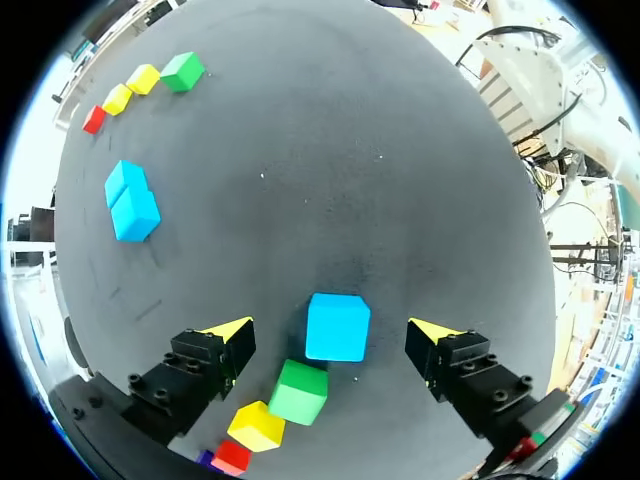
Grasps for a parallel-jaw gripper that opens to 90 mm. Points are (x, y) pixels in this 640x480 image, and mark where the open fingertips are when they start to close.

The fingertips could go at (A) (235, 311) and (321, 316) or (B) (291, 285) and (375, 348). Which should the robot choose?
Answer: B

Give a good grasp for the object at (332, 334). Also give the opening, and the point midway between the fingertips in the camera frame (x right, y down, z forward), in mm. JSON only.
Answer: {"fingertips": [[290, 317], [378, 321]], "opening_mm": 52, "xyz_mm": [3, 45, 117]}

